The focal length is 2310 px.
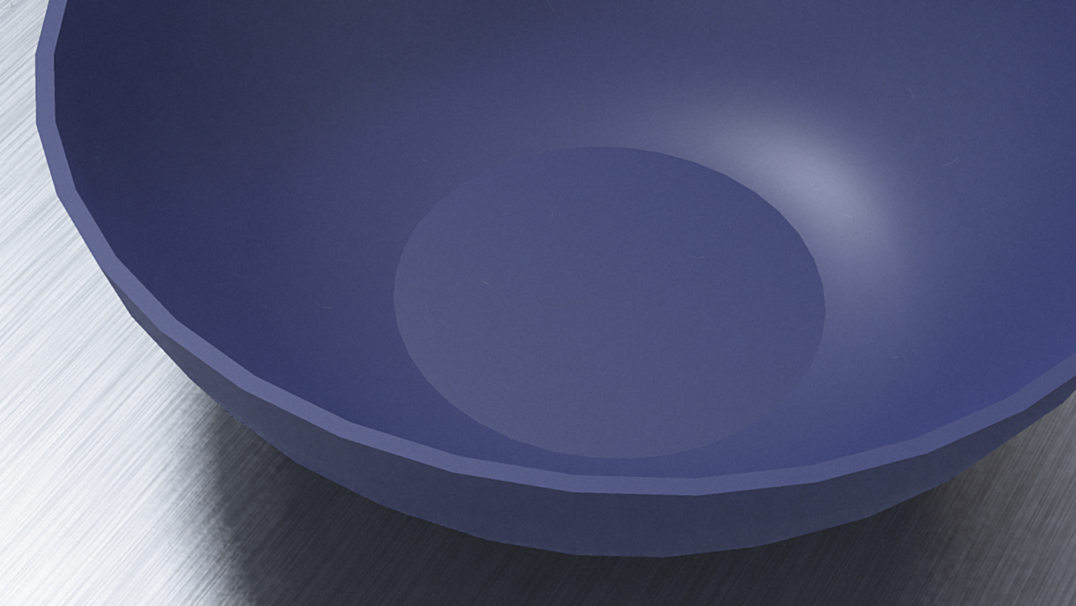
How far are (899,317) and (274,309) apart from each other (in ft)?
0.367

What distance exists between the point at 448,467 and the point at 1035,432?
0.445ft

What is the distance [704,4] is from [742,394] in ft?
0.297

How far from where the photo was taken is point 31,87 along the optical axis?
463 millimetres

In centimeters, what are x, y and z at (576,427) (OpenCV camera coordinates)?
(0.7, 2.2, 39.9)

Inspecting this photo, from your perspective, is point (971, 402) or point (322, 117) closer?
point (971, 402)

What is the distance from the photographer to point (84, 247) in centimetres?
43.2

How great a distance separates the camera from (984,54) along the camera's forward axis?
42.8cm

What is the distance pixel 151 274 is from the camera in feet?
1.230

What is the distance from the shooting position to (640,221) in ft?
1.427

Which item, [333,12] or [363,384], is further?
[333,12]

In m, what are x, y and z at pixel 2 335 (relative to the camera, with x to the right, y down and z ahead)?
(-0.097, 0.006, 0.416)

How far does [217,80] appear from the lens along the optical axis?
42.1 centimetres

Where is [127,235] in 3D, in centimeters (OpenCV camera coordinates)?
(-6.7, -1.1, 37.4)

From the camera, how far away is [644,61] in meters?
0.457

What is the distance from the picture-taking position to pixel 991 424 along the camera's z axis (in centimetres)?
32.3

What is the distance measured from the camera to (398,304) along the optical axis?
1.373 ft

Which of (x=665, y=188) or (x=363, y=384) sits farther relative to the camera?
(x=665, y=188)

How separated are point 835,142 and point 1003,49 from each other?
0.037 m

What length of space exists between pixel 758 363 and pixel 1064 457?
5.6 cm

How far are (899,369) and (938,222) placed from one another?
0.112 feet
